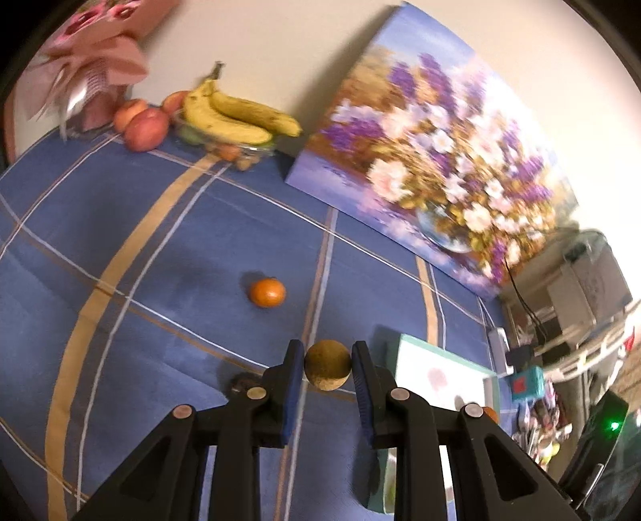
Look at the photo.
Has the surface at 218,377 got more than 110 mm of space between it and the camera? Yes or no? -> yes
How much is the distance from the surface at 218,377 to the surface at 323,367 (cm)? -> 14.0 cm
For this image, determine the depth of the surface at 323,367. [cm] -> 11.0 cm
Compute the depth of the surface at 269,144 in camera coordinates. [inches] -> 13.4 in
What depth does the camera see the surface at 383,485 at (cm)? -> 18.4 cm
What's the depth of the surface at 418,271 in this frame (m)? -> 0.445 m
